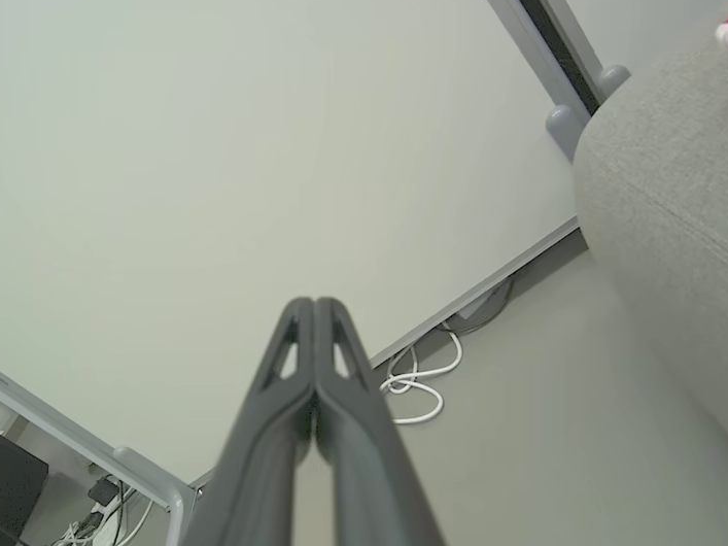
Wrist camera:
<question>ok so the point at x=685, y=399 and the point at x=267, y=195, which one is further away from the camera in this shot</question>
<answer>The point at x=267, y=195</answer>
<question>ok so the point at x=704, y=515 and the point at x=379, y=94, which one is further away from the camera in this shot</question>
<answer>The point at x=379, y=94</answer>
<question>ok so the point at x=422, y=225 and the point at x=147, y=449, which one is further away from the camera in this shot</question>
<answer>The point at x=147, y=449</answer>
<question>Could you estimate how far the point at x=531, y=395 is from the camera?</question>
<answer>Approximately 727 millimeters</answer>
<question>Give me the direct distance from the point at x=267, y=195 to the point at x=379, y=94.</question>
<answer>Approximately 210 millimeters</answer>
